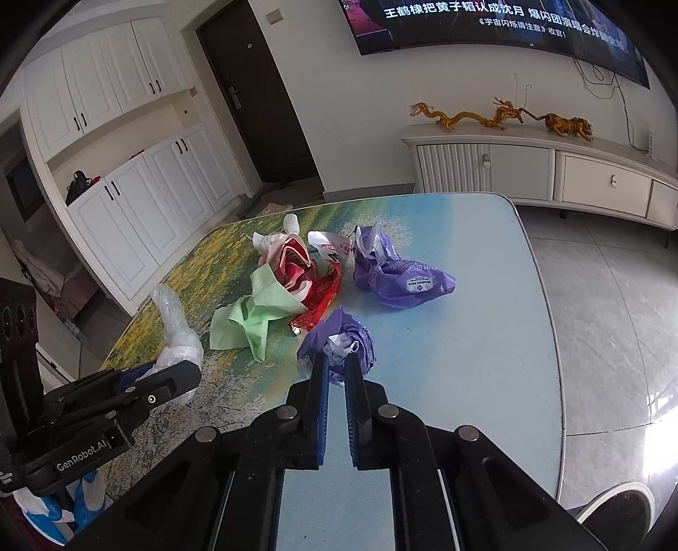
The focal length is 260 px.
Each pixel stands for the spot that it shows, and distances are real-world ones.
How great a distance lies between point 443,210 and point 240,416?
0.312 metres

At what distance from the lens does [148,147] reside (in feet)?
5.036

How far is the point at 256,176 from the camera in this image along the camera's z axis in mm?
2252

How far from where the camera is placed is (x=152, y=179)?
4.755 feet

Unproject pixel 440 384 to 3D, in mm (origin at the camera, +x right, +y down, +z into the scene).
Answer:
(69, 58, 153)

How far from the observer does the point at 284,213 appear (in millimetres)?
437

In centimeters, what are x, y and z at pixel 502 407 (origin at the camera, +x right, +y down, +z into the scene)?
(10.3, 6.9, 12.5)

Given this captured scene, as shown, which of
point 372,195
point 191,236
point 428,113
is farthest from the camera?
point 191,236

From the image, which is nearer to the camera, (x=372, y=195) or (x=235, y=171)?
(x=372, y=195)

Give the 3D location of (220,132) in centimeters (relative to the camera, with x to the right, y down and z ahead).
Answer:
(-100.6, -143.4, 181.3)

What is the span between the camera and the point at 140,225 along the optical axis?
1433mm

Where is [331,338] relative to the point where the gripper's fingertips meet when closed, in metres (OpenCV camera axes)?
(-0.003, -0.016, -0.005)

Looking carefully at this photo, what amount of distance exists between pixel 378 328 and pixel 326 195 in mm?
1484

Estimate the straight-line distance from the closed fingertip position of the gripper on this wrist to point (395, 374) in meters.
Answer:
0.060

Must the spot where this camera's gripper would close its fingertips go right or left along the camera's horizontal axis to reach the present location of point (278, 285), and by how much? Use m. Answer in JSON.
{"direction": "left", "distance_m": 0.044}

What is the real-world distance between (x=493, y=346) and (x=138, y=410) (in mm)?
222

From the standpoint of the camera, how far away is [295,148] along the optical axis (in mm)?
1940

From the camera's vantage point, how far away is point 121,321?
1469mm

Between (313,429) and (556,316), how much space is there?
84.5 centimetres

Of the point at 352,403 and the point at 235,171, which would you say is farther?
the point at 235,171

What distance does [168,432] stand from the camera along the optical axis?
183 mm

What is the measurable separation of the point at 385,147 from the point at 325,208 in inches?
40.29

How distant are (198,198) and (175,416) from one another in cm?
215.3

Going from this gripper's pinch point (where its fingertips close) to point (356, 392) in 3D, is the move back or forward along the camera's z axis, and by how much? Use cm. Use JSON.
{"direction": "back", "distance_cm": 3.9}

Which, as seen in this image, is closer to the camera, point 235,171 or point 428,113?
point 428,113

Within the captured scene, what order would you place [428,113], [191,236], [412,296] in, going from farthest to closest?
[191,236]
[428,113]
[412,296]

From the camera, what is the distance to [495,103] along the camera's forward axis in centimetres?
71.6
